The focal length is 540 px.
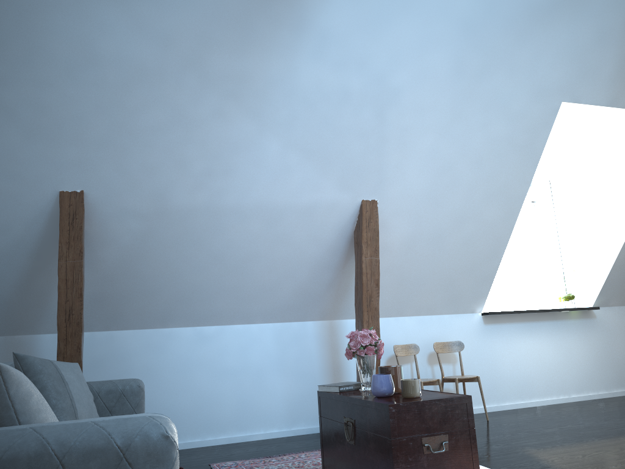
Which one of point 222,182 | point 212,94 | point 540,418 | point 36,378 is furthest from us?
point 540,418

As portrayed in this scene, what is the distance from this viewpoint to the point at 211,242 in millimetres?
4158

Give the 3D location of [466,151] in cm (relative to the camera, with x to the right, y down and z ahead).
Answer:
(126, -68, 443)

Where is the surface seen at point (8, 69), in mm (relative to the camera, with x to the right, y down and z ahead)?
(-1799, -972, 3200)

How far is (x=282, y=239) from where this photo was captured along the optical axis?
434 centimetres

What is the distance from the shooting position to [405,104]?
4065mm

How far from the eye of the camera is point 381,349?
3056 mm

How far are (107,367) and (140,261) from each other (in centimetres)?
91

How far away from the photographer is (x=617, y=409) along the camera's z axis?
493 centimetres

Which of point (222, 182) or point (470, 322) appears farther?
point (470, 322)

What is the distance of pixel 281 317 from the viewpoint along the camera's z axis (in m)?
4.72

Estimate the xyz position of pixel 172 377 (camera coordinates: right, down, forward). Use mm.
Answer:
(-1130, 1155, 4367)

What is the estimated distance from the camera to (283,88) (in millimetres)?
3732

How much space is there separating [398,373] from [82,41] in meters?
2.64

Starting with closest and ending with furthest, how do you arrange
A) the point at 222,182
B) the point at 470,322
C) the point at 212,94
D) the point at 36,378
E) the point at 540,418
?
1. the point at 36,378
2. the point at 212,94
3. the point at 222,182
4. the point at 540,418
5. the point at 470,322

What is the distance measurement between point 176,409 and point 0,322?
1.47 meters

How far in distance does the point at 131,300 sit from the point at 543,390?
4117mm

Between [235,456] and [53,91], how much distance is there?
273 cm

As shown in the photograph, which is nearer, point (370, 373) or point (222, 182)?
point (370, 373)

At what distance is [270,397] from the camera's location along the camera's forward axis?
4593 millimetres

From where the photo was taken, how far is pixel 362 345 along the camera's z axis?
3119 mm

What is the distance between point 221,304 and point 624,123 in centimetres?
404

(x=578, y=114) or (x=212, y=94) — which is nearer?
(x=212, y=94)
